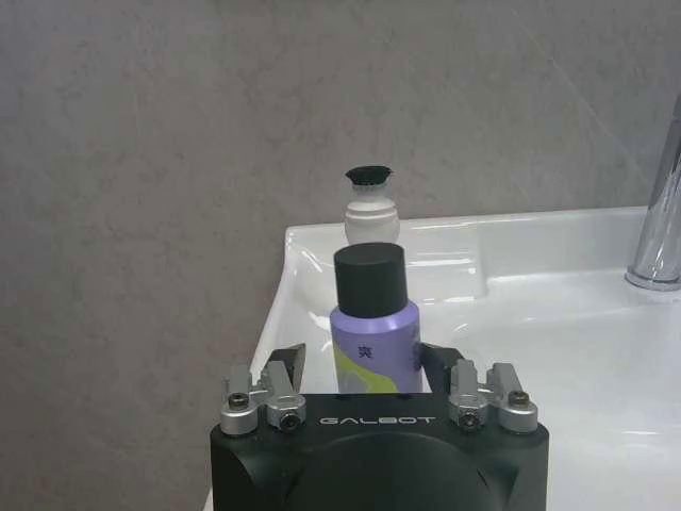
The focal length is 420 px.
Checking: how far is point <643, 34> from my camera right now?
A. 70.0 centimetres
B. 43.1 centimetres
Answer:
B
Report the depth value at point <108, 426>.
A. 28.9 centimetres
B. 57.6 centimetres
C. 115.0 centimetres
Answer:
B
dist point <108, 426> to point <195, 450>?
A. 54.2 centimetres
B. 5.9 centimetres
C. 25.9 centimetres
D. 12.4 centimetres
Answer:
D
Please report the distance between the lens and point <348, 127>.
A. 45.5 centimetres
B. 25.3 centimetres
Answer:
A
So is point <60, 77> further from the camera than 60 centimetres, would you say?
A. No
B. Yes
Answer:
A
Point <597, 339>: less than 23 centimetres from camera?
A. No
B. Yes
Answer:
A
